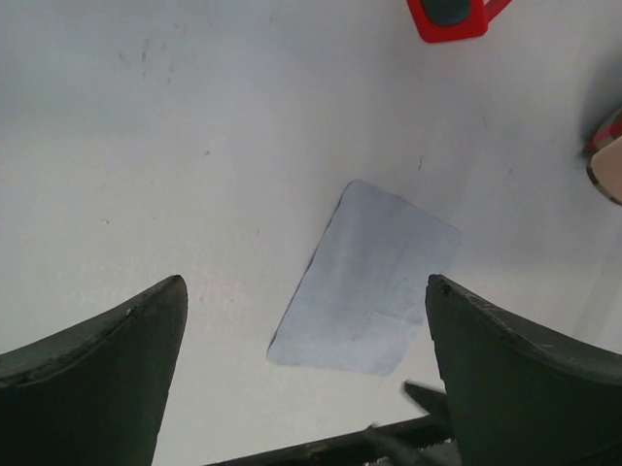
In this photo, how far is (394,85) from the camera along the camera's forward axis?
0.263 m

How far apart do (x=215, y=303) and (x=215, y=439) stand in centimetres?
10.8

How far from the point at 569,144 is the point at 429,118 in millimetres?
180

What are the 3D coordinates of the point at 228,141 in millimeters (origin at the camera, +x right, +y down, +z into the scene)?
(-44, -49, 223)

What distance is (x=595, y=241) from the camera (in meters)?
0.467

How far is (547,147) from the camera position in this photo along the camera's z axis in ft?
1.193

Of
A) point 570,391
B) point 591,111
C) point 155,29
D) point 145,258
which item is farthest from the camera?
point 591,111

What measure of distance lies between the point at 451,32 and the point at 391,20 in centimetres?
3.6

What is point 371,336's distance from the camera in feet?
1.093

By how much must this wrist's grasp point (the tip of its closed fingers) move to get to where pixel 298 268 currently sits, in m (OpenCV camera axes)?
(-0.006, 0.005, 0.125)

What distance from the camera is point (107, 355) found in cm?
9.0

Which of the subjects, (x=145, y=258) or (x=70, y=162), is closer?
(x=70, y=162)

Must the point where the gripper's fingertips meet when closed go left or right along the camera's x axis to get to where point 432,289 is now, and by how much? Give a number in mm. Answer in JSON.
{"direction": "right", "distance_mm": 43}

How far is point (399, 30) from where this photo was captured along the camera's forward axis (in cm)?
25.2

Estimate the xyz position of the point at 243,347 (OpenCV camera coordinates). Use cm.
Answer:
(-4.4, 7.5, 27.4)

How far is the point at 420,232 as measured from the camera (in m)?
0.320

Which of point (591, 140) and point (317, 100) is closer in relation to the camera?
point (317, 100)

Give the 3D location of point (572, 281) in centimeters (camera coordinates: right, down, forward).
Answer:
(29.8, 5.5, 47.2)

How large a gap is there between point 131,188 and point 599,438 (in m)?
0.204

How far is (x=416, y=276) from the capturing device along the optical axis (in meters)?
0.335

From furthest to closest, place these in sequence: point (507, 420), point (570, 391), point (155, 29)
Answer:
1. point (155, 29)
2. point (507, 420)
3. point (570, 391)

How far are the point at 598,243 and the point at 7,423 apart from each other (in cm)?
55.5

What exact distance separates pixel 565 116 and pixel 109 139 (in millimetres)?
362

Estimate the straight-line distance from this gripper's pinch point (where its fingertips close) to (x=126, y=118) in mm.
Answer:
121

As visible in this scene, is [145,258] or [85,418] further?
[145,258]

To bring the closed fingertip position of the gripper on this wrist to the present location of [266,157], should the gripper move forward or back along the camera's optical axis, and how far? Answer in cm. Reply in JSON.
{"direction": "forward", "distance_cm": 8.8}

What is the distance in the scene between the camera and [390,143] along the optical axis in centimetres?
27.7
